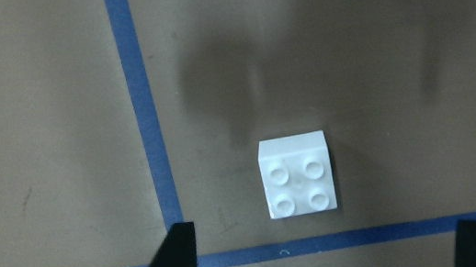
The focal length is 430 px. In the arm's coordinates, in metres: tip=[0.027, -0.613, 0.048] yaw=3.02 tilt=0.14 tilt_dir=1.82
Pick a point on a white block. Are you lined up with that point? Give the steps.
White block: at (295, 163)
Where the gripper would land: (318, 181)
Gap right in the image ≈ -0.011 m
Gap up in the image ≈ 0.008 m
Image right, in the arm's axes = (cos(yaw), sin(yaw)) = (cos(3.02), sin(3.02)) = (-0.993, 0.121)
Image up, in the arm's axes = (-sin(yaw), cos(yaw)) = (-0.121, -0.993)
Move = gap right × image right + gap up × image up = -0.011 × (-0.993, 0.121) + 0.008 × (-0.121, -0.993) = (0.010, -0.009) m
Target = tip + move = (0.027, -0.613) + (0.010, -0.009) = (0.037, -0.622) m
Distance to move = √(0.010² + (-0.009)²) = 0.013 m
Lined up (within 0.02 m)? 0.013 < 0.02, so yes
